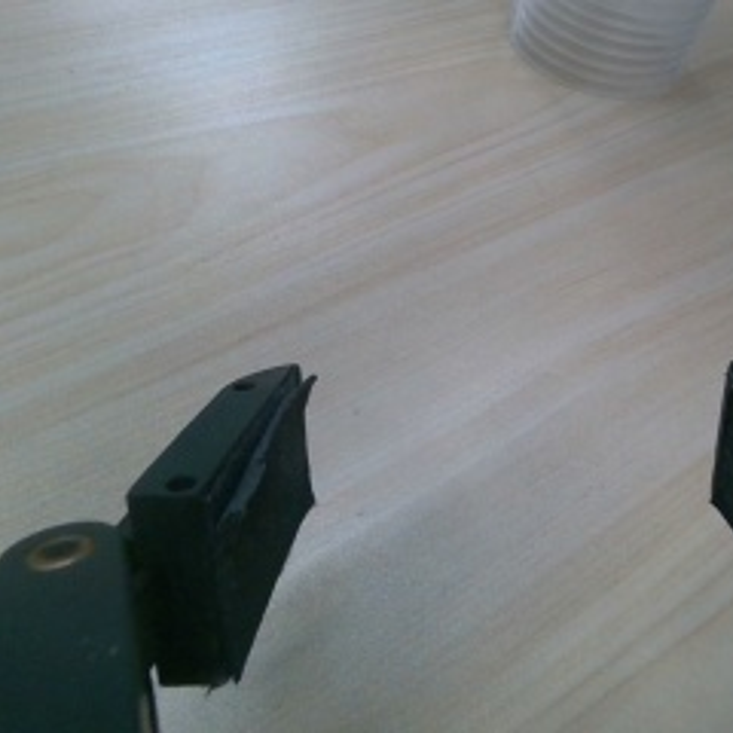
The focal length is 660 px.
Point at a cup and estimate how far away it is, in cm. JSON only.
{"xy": [612, 38], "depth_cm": 22.3}
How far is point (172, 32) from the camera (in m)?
0.219
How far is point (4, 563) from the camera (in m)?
0.063
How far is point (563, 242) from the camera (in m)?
0.195
